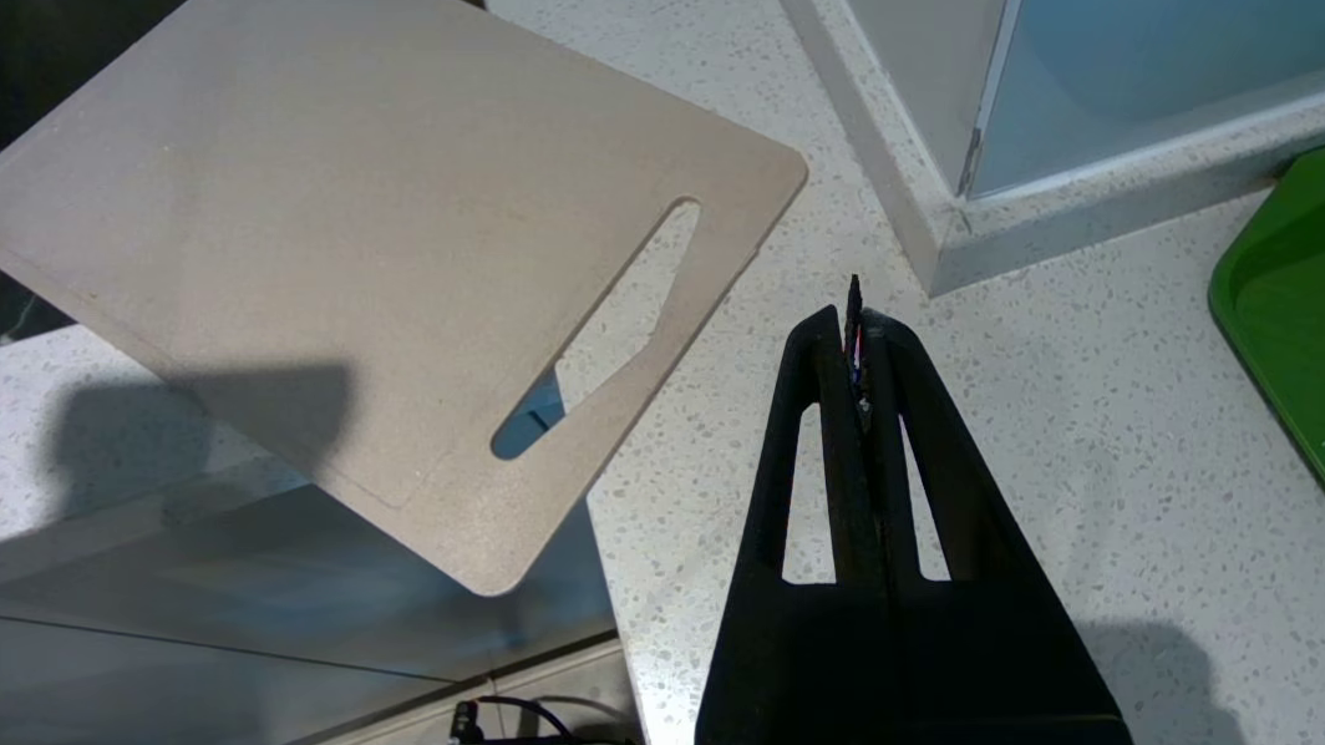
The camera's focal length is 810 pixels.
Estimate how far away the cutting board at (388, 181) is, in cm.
40.9
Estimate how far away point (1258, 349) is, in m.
0.335
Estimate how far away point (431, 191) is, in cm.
39.0
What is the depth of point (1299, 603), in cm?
29.9
